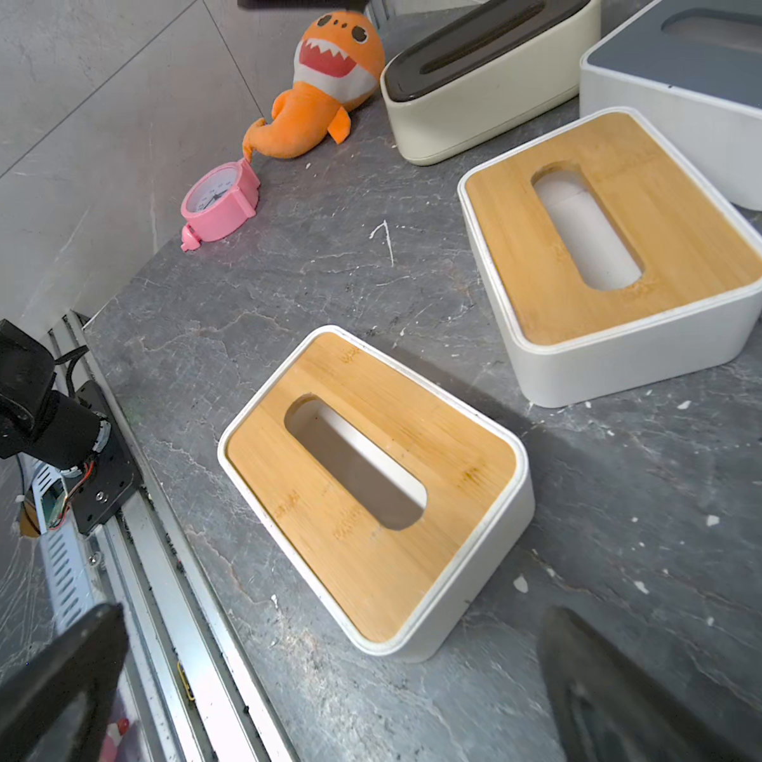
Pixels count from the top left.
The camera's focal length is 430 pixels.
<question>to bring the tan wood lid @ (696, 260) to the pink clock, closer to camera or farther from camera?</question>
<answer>farther</answer>
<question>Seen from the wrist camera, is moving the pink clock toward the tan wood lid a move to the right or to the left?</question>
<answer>right</answer>
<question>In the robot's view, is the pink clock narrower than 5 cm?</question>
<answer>Nope</answer>
